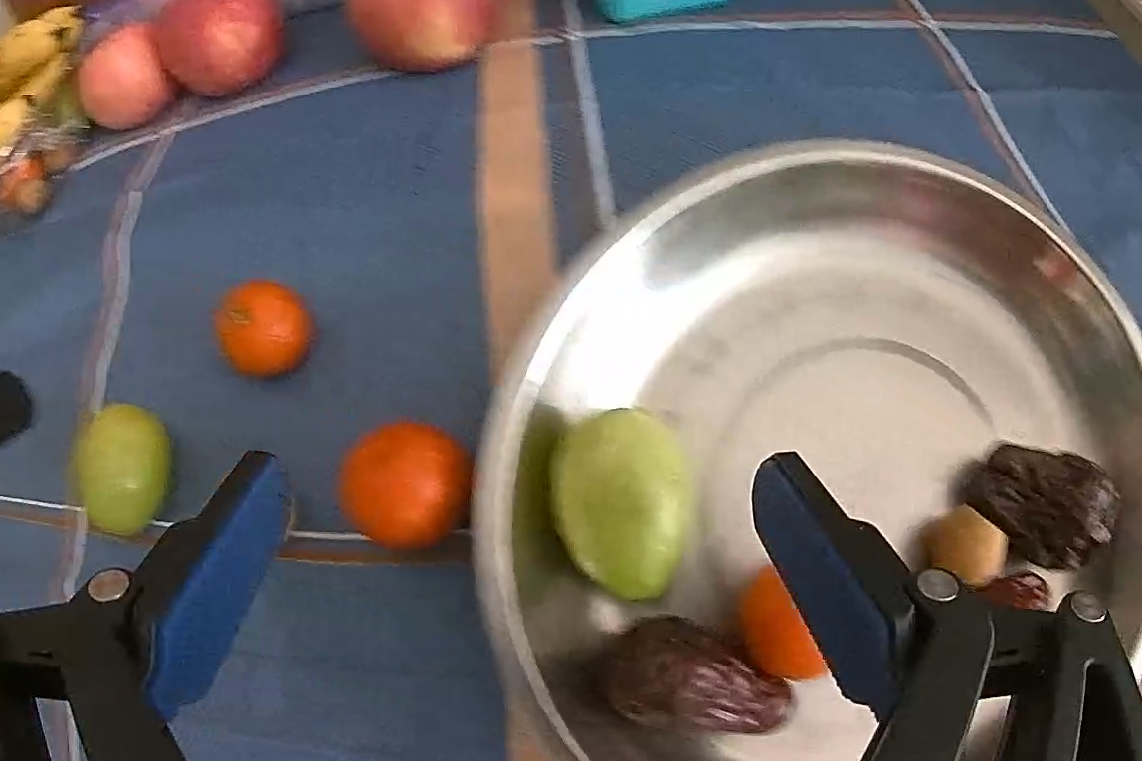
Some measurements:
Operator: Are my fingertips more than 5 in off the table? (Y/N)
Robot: N
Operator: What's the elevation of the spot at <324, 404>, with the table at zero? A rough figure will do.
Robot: 0 in
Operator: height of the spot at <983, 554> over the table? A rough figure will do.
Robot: 1 in
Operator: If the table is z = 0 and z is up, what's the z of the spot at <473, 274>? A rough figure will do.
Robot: 0 in
